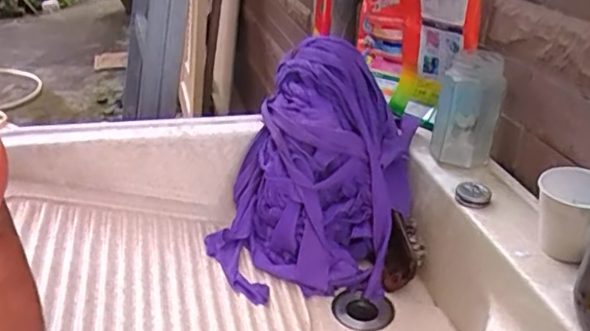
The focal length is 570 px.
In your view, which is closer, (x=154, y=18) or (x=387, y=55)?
(x=387, y=55)

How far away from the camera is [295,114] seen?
60.1 cm

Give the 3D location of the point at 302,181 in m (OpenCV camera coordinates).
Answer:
(0.008, 0.017, 0.589)

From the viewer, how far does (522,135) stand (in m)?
0.592

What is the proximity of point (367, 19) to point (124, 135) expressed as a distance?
33.0 cm

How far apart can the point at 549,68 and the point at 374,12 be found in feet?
0.819

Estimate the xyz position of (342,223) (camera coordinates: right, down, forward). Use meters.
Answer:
(0.051, 0.064, 0.620)

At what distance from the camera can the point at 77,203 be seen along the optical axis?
0.614m

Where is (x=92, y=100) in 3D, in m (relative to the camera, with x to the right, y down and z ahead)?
(-0.939, -0.301, 2.634)

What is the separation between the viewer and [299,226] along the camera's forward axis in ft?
1.969

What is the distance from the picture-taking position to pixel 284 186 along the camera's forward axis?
1.967 feet

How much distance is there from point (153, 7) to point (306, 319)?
84.1 cm

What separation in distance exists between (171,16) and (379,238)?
0.707m

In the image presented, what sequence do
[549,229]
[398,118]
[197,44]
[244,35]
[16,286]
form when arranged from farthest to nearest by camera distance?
1. [244,35]
2. [197,44]
3. [398,118]
4. [549,229]
5. [16,286]

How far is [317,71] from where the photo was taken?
604mm

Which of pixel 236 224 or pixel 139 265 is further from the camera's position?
pixel 236 224

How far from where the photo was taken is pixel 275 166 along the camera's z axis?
607mm

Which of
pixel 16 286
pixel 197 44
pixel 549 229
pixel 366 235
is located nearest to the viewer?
pixel 16 286

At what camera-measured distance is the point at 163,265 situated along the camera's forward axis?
0.575 meters

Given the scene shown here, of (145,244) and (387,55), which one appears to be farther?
(387,55)

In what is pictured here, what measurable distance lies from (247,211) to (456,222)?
23.0cm

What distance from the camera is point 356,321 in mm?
583

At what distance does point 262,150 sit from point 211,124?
3.50 inches
